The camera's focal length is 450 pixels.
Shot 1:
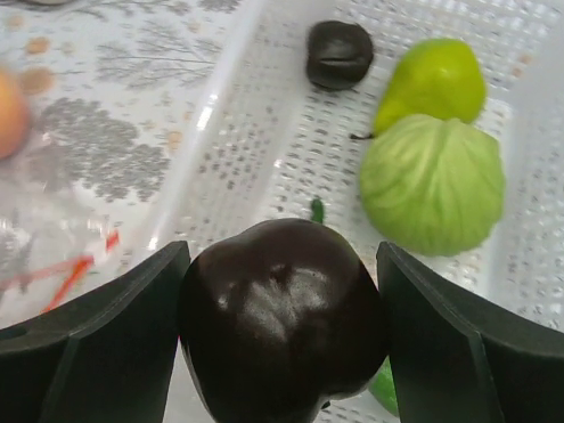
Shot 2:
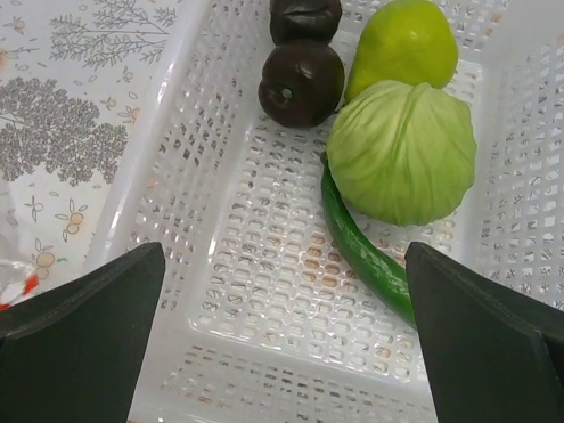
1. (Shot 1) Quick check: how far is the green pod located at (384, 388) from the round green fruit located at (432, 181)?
About 13.9 cm.
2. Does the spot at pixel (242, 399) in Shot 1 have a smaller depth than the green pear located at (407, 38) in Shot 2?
Yes.
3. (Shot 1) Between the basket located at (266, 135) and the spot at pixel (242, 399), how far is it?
About 26.0 cm.
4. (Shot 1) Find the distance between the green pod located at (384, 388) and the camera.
About 29.8 cm.
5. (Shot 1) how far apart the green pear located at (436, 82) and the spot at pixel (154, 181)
About 23.3 cm.
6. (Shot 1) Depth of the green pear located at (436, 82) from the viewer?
About 32.1 cm.
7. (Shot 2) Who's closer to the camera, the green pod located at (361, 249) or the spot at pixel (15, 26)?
The green pod located at (361, 249).
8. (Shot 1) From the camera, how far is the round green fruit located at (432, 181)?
About 27.4 cm.
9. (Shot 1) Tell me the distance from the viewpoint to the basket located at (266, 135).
About 34.9 cm.
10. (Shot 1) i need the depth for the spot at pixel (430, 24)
About 35.1 cm.
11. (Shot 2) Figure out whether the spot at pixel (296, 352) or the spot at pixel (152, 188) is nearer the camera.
The spot at pixel (152, 188).
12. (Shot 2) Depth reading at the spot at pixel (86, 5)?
About 38.9 cm.
